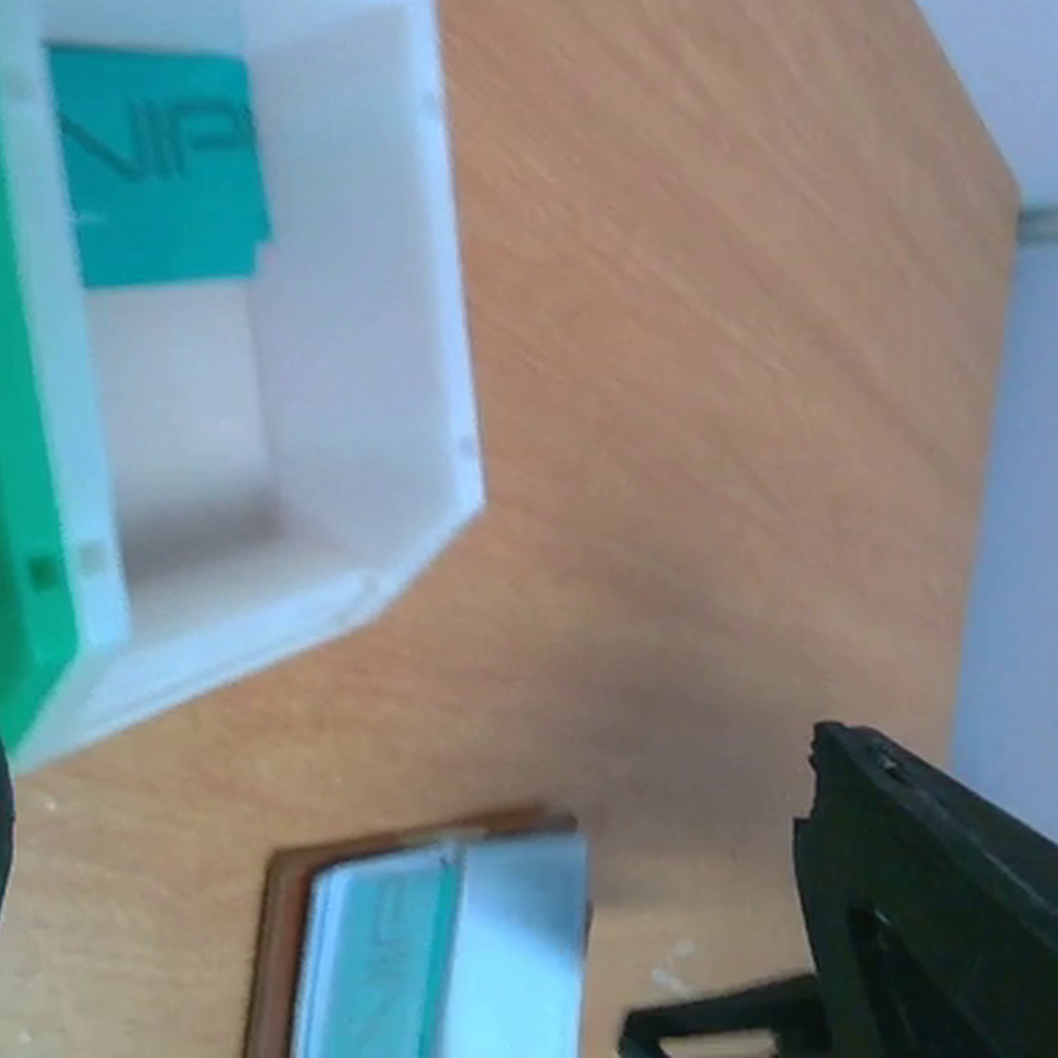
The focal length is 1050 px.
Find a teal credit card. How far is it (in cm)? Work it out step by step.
Position in the image: (162, 146)
Endpoints: (146, 52), (179, 281)
Size in the image = √((179 − 146)² + (281 − 52)²) = 231 px
Physical size ≈ 6.0 cm
Depth = focal length × physical size ÷ size in the image = 1050 × 6.0 ÷ 231 = 27.3 cm
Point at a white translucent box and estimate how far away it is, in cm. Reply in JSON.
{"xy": [269, 447], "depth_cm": 32.5}
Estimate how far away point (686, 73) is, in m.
0.508
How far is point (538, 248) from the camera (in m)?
0.427
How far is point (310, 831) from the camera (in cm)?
34.5
